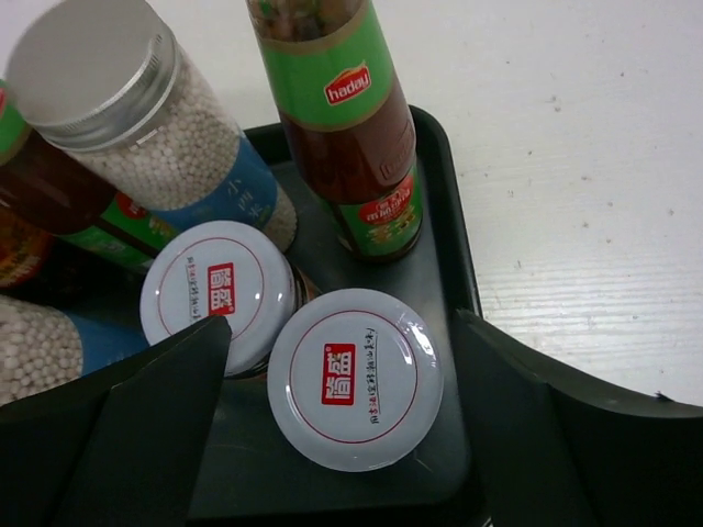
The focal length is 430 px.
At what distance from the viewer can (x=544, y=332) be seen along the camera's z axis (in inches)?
9.06

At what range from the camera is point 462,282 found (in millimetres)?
226

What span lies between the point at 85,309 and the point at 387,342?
233mm

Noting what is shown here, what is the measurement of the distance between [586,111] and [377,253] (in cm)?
16.1

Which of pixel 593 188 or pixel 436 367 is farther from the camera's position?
pixel 593 188

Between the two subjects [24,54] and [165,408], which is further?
[24,54]

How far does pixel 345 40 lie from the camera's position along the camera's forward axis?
11.4 centimetres

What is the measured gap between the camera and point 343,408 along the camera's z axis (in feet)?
0.48

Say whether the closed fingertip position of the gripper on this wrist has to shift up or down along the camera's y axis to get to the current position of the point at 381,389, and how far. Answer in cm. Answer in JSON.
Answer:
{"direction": "down", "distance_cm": 2.2}

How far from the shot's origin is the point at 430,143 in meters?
0.26

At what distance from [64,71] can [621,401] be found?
0.18 meters

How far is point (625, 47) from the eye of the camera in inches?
10.77

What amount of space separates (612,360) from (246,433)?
199mm

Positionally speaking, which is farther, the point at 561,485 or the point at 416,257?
the point at 416,257

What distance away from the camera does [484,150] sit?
0.27 m

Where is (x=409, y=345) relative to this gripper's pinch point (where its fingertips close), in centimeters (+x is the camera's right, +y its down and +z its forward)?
(2.4, 0.8, 0.0)

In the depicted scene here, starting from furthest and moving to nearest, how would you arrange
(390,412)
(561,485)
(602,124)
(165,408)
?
(602,124) → (390,412) → (165,408) → (561,485)

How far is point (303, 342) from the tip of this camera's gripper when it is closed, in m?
0.02

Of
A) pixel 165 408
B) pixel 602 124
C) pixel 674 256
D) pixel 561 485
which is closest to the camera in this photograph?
pixel 561 485

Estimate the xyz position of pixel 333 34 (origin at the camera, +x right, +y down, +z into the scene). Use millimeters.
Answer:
(-5, -61, 112)

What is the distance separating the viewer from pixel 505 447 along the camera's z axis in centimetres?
9.7

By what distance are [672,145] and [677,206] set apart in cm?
3.9

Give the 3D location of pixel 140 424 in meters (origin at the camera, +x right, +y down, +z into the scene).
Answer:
(-0.044, 0.032, 0.089)

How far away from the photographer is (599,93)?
26.7 centimetres

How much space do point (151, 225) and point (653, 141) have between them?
0.954ft

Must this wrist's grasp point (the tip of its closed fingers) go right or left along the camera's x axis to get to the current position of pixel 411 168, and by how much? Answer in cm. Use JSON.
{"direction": "right", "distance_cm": 3.0}

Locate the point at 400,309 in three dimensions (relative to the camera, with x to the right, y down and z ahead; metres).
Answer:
(0.017, 0.015, 0.155)
